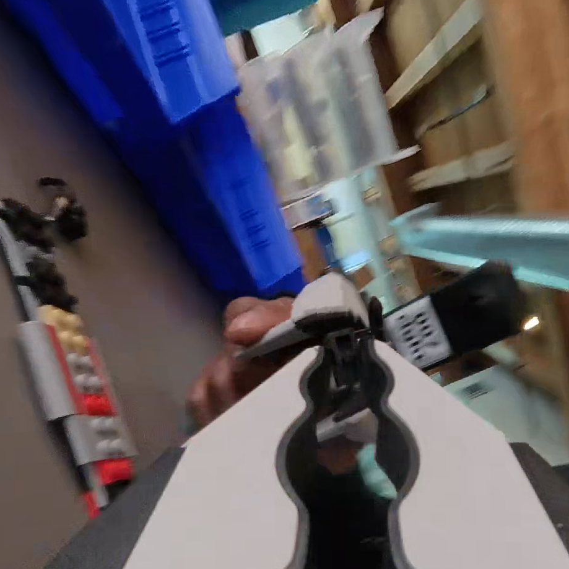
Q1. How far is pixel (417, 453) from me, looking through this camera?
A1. It's 8.6 centimeters away.

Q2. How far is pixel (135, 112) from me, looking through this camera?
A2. It's 36.8 centimeters away.

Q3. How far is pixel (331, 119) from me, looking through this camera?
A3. It's 186.7 centimeters away.

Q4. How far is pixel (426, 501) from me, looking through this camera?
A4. It's 7.4 centimeters away.

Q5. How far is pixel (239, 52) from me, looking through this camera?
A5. It's 191.1 centimeters away.

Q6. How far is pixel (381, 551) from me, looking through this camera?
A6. It's 31.5 centimeters away.

